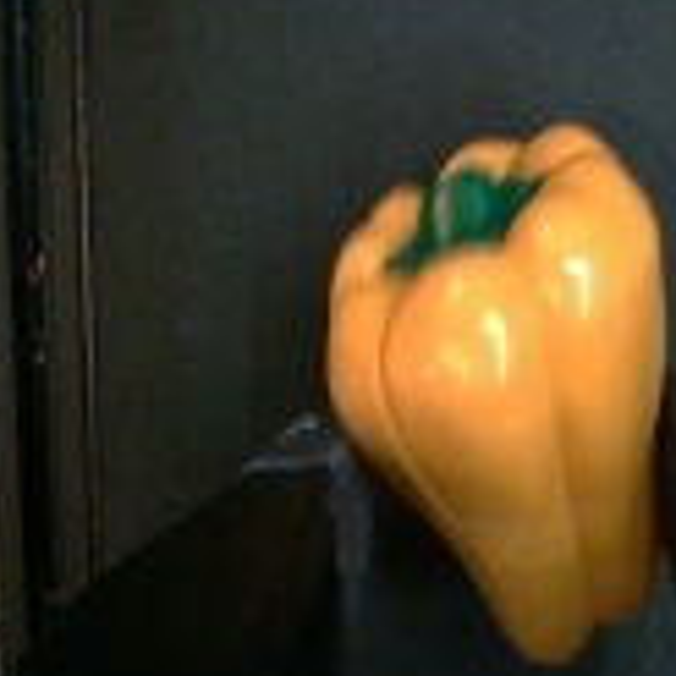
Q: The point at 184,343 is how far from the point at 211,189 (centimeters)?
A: 2.1 cm
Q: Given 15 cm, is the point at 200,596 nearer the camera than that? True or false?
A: true
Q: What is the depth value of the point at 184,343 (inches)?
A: 6.3 in
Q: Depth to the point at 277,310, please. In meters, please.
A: 0.159 m
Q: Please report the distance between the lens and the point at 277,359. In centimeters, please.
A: 15.9 cm
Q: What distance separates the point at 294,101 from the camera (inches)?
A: 6.2 in
